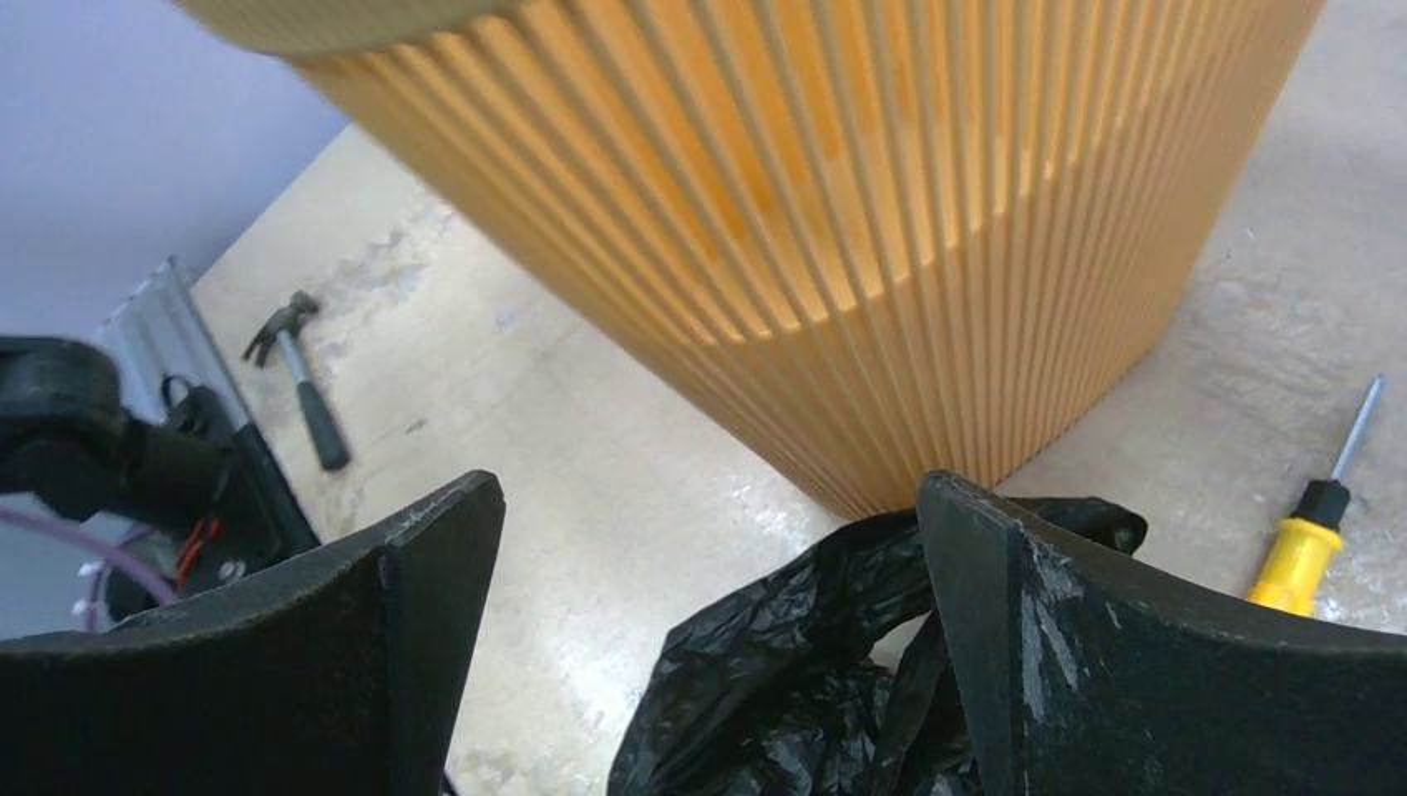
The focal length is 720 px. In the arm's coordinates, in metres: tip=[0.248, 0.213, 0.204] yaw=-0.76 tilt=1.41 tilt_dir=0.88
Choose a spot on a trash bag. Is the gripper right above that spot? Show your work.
Trash bag: pixel (774, 717)
Where the gripper would land: (842, 664)
Error right in the image ≈ -0.020 m
Error up in the image ≈ -0.017 m
Image right, in the arm's axes = (cos(yaw), sin(yaw)) = (cos(-0.76), sin(-0.76)) = (0.725, -0.689)
Image up, in the arm's axes = (-sin(yaw), cos(yaw)) = (0.689, 0.725)
Move = error right × image right + error up × image up = -0.020 × (0.725, -0.689) + (-0.017) × (0.689, 0.725) = (-0.026, 0.001) m
Target = tip + move = (0.248, 0.213) + (-0.026, 0.001) = (0.222, 0.214) m
Length of the move = √((-0.026)² + 0.001²) = 0.026 m
Lined up (within 0.02 m)? 0.026 ≥ 0.02, so no
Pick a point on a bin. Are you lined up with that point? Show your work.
Bin: pixel (866, 203)
Where the gripper would land: (842, 664)
Error right in the image ≈ 0.046 m
Error up in the image ≈ 0.043 m
Image right, in the arm's axes = (cos(yaw), sin(yaw)) = (cos(-0.76), sin(-0.76)) = (0.725, -0.689)
Image up, in the arm's axes = (-sin(yaw), cos(yaw)) = (0.689, 0.725)
Move = error right × image right + error up × image up = 0.046 × (0.725, -0.689) + 0.043 × (0.689, 0.725) = (0.063, -0.001) m
Target = tip + move = (0.248, 0.213) + (0.063, -0.001) = (0.311, 0.212) m
Length of the move = √(0.063² + (-0.001)²) = 0.063 m
Lined up (within 0.02 m)? 0.063 ≥ 0.02, so no
